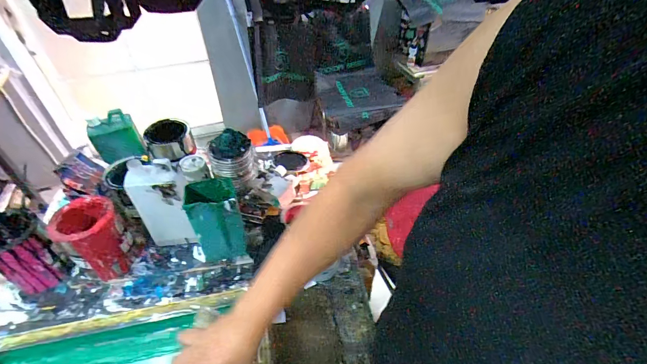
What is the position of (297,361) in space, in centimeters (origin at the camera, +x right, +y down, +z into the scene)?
(-4.7, 32.9, 60.5)

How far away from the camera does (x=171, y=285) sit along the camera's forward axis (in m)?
0.700

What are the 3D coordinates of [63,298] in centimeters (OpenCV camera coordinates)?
(-53.0, 23.8, 67.5)

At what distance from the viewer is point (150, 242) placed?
751mm

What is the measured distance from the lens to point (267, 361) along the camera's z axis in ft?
1.662

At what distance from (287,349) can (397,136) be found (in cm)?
46.9

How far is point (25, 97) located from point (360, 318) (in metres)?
2.008

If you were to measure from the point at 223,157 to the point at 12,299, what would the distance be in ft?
1.657

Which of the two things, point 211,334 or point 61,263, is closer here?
point 211,334

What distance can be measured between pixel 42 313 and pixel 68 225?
200 millimetres

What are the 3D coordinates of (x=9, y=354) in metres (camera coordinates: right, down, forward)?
(-0.546, 0.300, 0.576)

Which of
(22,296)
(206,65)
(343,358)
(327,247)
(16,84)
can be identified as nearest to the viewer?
(327,247)

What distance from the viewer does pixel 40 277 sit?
66.8 cm

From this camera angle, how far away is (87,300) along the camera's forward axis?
2.206 ft

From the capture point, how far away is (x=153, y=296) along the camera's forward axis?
0.680 m

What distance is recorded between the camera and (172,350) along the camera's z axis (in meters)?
0.568

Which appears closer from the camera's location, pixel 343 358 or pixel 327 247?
pixel 327 247

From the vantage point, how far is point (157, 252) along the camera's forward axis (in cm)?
73.6

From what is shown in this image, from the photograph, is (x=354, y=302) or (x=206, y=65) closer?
(x=354, y=302)

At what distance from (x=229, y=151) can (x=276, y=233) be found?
23.2cm

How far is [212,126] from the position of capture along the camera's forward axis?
2362 millimetres

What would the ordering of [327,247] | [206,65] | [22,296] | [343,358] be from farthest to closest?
[206,65], [22,296], [343,358], [327,247]

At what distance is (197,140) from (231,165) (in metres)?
1.685
